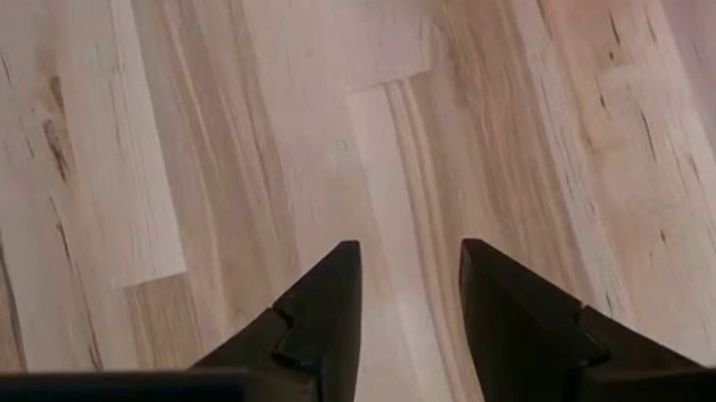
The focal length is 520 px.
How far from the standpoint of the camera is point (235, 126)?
0.760ft

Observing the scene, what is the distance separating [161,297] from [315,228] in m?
0.078

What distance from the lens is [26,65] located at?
0.251 meters

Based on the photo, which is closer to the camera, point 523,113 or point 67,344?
point 523,113

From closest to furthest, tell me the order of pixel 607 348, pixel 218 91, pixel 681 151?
1. pixel 607 348
2. pixel 681 151
3. pixel 218 91

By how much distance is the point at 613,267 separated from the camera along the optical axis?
20.3cm

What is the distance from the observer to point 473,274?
9.3 cm

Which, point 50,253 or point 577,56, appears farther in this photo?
point 50,253

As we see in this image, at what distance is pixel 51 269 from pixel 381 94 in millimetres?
175

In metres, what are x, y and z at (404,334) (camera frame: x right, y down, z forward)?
(0.019, 0.055, 0.217)

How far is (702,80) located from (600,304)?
0.320ft

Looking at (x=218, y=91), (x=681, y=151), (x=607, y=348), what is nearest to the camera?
(x=607, y=348)

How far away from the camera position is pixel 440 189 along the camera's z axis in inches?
8.48

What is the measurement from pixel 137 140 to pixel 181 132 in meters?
0.022

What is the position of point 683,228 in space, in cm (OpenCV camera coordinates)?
(12.7, 1.0, 19.9)

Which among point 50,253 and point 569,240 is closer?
point 569,240

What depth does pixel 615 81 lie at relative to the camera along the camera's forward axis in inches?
8.03

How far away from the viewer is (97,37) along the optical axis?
245mm

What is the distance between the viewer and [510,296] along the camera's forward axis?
0.078 meters

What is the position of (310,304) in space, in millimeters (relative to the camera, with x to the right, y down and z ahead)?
(-7, 15, 77)

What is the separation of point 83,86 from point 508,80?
0.646ft

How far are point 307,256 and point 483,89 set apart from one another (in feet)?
0.338

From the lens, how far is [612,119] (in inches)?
8.03
